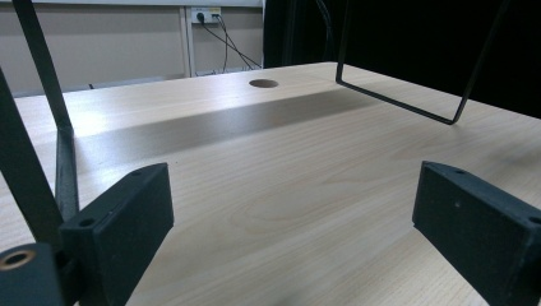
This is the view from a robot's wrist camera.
Where in the image can you see a shelf leg? Not visible? Then just say 'unknown'.
Answer: <60, 153>
I need to know if the spot at <246, 204> is closer than 8.5 cm to the camera. (yes/no)
Answer: No.
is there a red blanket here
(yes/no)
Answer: No.
